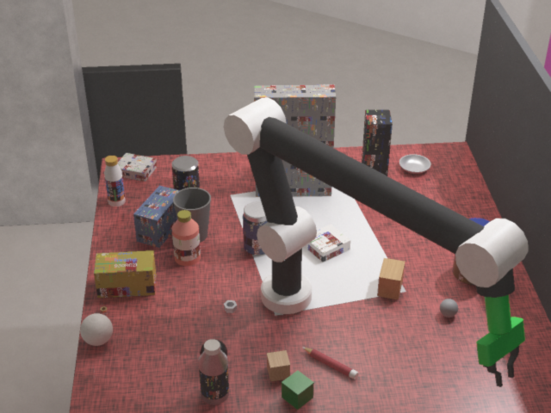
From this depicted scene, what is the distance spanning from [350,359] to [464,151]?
2.825ft

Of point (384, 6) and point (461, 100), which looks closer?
point (461, 100)

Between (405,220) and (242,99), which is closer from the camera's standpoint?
(405,220)

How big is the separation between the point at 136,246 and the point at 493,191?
2.984 ft

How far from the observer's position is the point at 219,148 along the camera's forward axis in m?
4.07

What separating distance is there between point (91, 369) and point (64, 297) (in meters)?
1.50

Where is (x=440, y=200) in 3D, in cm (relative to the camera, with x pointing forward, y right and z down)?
(229.5, 42.1, -1.4)

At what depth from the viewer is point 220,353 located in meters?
1.71

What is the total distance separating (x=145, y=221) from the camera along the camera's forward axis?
2.11m

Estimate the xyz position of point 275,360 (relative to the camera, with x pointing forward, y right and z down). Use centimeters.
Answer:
(179.8, -0.1, 30.9)

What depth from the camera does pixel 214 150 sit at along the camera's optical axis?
4060 mm

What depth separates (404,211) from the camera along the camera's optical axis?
1.60 m

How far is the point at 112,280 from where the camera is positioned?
1.98 m

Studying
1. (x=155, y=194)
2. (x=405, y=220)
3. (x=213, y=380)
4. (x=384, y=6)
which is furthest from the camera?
(x=384, y=6)

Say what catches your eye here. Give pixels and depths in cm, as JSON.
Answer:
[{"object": "box", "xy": [377, 139], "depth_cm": 225.2}, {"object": "bowl", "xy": [414, 163], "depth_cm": 242.2}]

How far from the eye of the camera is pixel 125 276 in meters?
1.97

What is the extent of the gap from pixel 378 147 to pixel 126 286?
0.73 m

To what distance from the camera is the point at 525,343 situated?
74.46 inches
